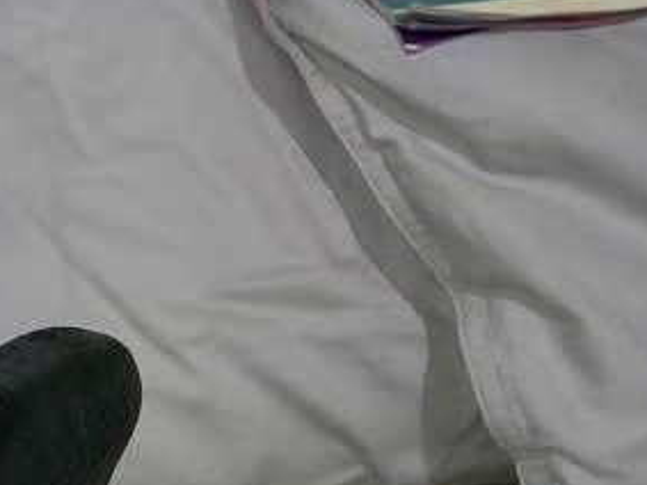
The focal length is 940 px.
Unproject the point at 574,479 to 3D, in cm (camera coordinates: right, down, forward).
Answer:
(8.2, 7.8, 29.7)

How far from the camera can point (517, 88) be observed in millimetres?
316

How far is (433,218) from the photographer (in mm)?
319

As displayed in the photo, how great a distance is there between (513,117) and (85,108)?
163mm

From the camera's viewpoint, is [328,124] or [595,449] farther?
[328,124]

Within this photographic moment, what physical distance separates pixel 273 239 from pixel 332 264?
0.024 m

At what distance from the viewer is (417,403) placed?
1.149 ft

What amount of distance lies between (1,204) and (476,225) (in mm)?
176

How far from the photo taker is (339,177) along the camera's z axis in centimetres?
35.6

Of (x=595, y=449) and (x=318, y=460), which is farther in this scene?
(x=318, y=460)

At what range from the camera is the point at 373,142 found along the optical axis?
1.082ft

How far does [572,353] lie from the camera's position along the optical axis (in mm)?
298

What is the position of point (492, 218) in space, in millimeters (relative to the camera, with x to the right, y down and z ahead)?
(57, -8, 308)

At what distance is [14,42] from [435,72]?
16.8 cm

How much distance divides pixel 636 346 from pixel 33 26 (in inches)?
10.14

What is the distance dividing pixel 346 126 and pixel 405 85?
0.028 metres

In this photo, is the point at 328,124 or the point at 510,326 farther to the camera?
the point at 328,124

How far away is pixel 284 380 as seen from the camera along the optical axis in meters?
0.344

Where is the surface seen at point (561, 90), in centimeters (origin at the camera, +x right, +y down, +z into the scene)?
(8.1, -5.2, 31.6)

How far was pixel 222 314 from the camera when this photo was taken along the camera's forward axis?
13.55 inches

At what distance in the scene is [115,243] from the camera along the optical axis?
13.68 inches
